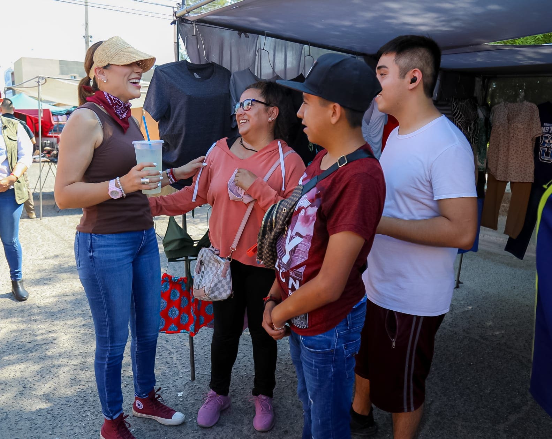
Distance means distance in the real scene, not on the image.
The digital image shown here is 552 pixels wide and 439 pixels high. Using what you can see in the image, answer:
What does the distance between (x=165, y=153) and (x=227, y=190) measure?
99 cm

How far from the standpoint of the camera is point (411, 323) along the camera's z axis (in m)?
2.02

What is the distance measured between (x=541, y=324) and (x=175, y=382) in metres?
2.33

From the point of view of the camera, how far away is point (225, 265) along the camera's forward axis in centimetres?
240

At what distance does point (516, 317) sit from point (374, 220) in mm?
3810

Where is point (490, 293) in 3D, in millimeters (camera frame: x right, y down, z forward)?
(2475, 853, 5027)

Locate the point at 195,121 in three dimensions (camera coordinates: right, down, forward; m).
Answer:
(-0.56, -0.68, 3.02)

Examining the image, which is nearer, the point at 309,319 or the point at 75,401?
the point at 309,319

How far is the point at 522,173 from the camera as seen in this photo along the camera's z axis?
4.61 m

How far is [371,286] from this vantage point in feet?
7.14

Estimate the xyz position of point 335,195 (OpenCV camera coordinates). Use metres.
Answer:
(0.20, -0.08, 1.45)

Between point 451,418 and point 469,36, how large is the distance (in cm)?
273

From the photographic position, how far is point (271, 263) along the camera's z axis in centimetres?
176

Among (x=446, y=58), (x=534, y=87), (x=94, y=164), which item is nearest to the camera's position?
(x=94, y=164)

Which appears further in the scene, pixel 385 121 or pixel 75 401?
pixel 385 121

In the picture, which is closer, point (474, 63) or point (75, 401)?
point (75, 401)

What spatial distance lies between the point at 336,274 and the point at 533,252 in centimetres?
599

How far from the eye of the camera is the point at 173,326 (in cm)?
282

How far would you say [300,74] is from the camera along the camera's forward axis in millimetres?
3617

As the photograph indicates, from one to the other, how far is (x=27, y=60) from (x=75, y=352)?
4327 centimetres

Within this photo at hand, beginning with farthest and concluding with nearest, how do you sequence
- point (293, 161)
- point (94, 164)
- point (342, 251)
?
1. point (293, 161)
2. point (94, 164)
3. point (342, 251)

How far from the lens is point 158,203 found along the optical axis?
2547mm

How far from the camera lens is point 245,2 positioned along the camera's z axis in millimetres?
2518
